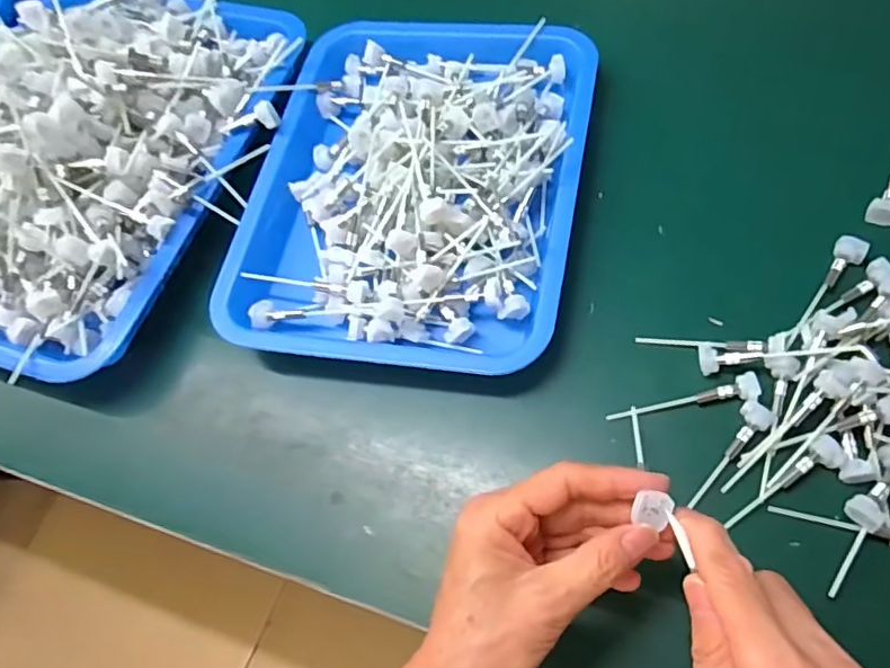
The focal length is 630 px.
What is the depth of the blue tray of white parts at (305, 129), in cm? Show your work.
Opposite edges: (215, 330), (595, 47)
Actual size ≈ 33.2 cm
Size in the image = √((595 - 215)² + (330 - 47)²) = 474 px
Depth = focal length · actual size / size in the image = 630 · 33.2 / 474 = 44.1 cm
